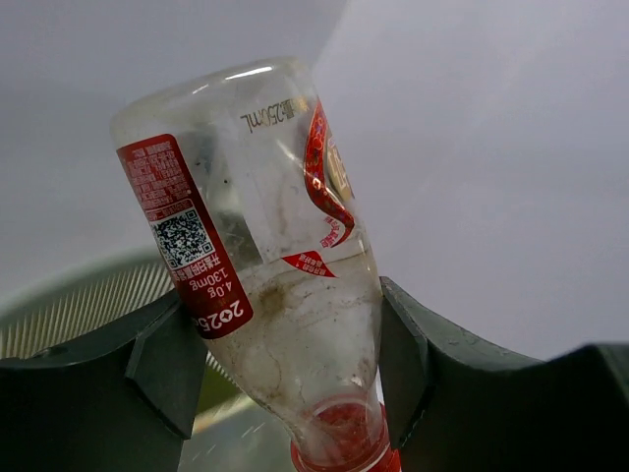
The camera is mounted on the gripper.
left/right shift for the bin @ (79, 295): Left: 17.3 cm.
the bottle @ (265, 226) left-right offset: Left: 0.6 cm.
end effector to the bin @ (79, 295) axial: 7.3 cm.
